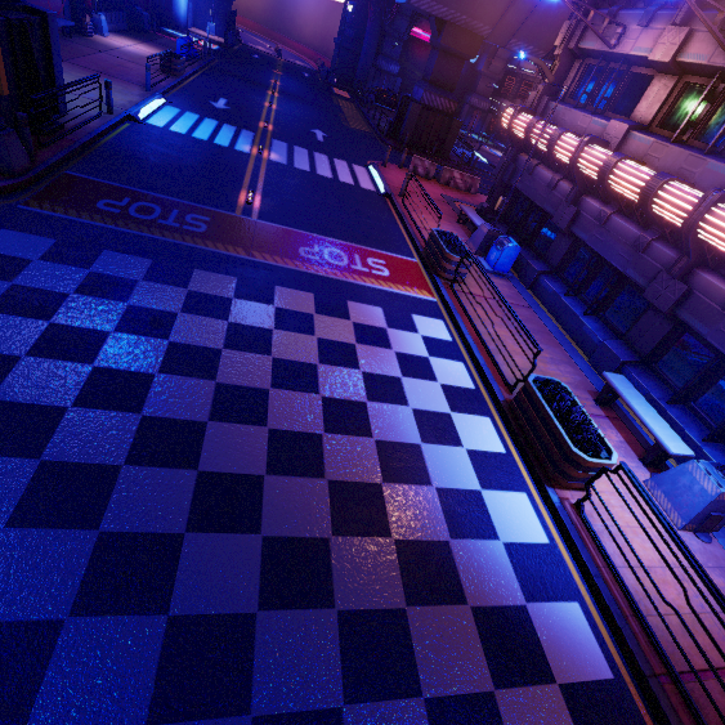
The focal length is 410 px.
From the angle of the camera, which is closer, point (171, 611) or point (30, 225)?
point (171, 611)

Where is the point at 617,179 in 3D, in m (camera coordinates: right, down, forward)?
(6.81, -4.86, 11.01)

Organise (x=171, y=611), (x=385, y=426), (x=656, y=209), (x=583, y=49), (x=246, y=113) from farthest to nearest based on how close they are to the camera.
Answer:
(x=246, y=113) > (x=583, y=49) > (x=656, y=209) > (x=385, y=426) > (x=171, y=611)

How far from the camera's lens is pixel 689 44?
34.7 ft

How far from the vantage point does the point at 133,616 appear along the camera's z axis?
421 cm

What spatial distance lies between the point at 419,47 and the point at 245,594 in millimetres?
63403

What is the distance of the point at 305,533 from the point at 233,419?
2.20m

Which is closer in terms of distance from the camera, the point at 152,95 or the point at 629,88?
the point at 629,88

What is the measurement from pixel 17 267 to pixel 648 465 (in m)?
13.2

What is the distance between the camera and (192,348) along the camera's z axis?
7.54 m

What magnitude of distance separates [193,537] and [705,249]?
36.8 ft

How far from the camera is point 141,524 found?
4.92 metres

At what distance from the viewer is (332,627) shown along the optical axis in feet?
15.3

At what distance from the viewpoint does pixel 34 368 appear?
20.3 ft

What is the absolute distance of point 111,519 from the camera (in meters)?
4.87

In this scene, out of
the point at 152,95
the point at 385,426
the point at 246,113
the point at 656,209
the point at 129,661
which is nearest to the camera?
the point at 129,661

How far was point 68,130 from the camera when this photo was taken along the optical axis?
12.8 meters

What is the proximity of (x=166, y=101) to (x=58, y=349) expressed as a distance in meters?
18.6

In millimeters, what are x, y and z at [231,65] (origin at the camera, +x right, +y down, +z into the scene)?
(-11019, -24952, 35493)

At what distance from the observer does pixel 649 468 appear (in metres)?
8.68

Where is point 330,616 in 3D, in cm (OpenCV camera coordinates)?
(-37, 297, 475)

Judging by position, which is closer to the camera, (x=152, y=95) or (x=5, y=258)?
(x=5, y=258)

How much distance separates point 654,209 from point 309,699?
12.0m
